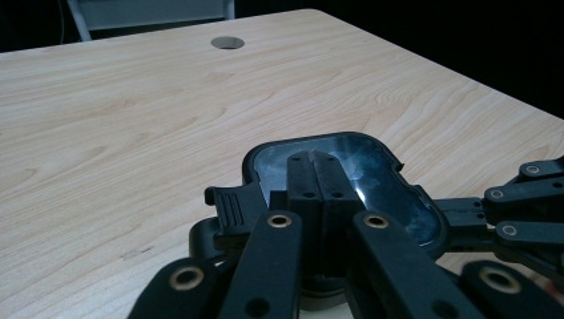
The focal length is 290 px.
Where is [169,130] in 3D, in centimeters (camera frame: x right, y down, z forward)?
(-10.6, -2.7, 27.2)

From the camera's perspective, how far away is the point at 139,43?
40.6 cm

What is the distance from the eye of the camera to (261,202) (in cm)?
11.3

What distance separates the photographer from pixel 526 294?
2.01 inches

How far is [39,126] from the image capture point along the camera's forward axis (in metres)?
0.261

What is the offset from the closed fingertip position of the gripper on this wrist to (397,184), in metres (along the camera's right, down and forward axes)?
(0.043, 0.004, 0.017)

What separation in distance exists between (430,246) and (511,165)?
24.8cm

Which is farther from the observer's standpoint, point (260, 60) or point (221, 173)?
point (260, 60)

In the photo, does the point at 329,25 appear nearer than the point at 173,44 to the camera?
No

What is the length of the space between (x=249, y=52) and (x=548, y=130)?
0.379 meters

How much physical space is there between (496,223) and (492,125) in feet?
0.779

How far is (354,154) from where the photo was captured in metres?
0.151

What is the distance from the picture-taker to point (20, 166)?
0.741 feet

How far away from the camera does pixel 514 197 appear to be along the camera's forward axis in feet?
0.441

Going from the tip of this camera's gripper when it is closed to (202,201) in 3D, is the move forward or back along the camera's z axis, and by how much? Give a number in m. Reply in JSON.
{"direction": "forward", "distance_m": 0.103}

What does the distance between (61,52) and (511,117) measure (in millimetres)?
565

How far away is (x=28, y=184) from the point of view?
0.214 m

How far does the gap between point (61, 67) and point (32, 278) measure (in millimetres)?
278

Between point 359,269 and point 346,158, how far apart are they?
0.082 m

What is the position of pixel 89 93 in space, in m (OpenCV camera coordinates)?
(-0.205, -0.071, 0.306)

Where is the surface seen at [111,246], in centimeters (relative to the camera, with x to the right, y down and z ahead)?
(-11.0, 5.6, 18.4)

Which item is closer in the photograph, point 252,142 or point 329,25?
point 252,142

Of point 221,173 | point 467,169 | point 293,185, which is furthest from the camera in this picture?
point 467,169

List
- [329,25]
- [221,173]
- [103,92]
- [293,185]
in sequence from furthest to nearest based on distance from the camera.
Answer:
[329,25] > [103,92] > [221,173] > [293,185]

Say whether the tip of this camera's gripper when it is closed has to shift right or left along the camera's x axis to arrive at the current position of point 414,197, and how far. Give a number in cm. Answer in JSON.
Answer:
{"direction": "right", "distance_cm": 4.7}

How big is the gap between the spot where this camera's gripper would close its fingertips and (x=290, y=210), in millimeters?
36

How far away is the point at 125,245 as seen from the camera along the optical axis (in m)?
0.186
